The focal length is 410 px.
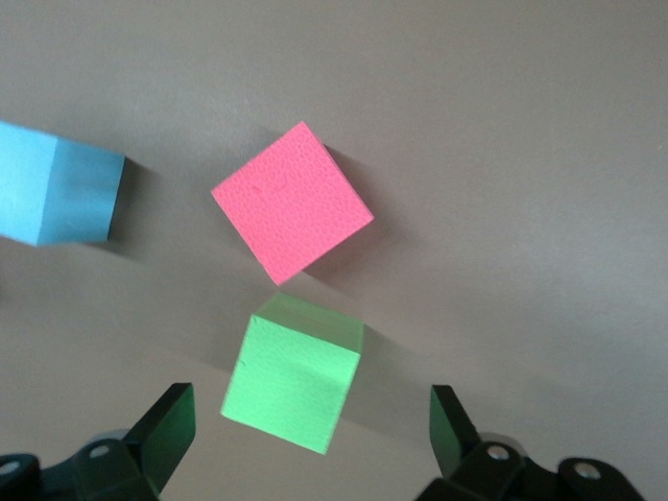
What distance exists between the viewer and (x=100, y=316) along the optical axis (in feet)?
0.940

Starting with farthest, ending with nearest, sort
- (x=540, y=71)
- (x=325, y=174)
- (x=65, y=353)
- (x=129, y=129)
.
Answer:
1. (x=65, y=353)
2. (x=129, y=129)
3. (x=540, y=71)
4. (x=325, y=174)

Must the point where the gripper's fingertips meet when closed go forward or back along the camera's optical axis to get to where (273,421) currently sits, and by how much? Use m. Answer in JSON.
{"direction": "forward", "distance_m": 0.050}

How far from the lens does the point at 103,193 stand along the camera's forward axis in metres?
0.264

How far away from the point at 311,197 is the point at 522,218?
0.450 feet

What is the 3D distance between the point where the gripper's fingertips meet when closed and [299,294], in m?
0.113

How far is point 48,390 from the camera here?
0.297 m

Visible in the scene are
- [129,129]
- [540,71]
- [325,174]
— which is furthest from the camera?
[129,129]

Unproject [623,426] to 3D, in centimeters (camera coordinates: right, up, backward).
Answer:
(18.3, -11.0, -25.7)

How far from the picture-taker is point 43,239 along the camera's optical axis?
22.7 centimetres

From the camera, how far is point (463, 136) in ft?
0.817

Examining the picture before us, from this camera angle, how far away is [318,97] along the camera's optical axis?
0.256 metres

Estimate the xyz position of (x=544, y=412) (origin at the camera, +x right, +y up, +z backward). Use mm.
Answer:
(135, -103, -261)

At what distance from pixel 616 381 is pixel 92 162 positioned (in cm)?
35.5

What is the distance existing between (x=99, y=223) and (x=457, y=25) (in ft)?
0.856

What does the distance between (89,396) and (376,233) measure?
0.240m

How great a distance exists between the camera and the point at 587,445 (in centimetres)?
26.0

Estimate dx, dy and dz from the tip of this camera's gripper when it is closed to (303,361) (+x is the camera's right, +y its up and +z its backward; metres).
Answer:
(-0.007, 0.007, -0.045)

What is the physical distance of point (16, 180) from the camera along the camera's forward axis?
218mm

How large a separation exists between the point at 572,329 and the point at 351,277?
14.4 centimetres

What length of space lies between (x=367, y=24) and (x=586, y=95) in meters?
0.138

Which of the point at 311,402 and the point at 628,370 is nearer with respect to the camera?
the point at 311,402

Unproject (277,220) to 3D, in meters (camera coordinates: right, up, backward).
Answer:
(-0.030, 0.017, -0.204)

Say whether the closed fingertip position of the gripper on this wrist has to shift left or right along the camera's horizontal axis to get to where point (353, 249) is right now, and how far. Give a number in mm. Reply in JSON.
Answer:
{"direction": "right", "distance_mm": 21}

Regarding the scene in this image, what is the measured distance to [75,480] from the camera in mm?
95

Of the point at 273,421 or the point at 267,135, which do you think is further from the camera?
the point at 267,135

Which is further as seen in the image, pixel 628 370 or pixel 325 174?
pixel 628 370
